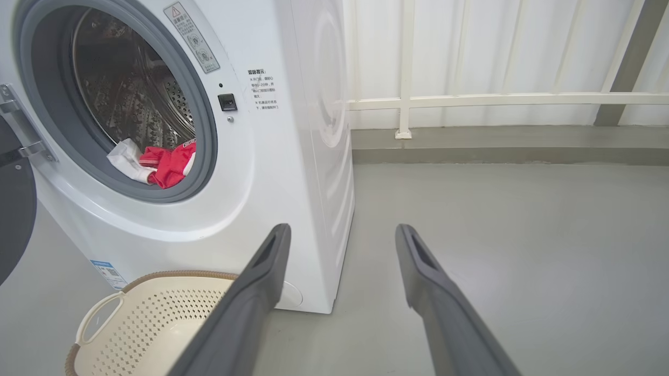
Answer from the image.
Give the pixel coordinates of a pale panelled wall. 475,44
Locate the white railing and estimate the distance from the camera (inches). 507,99, 43.7 inches
quick check: pixel 62,224 or the low grey kerb @ 502,153 closer to cam? Pixel 62,224 is nearer.
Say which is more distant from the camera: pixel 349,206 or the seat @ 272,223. I'd need a view that shows the seat, and this one doesn't.
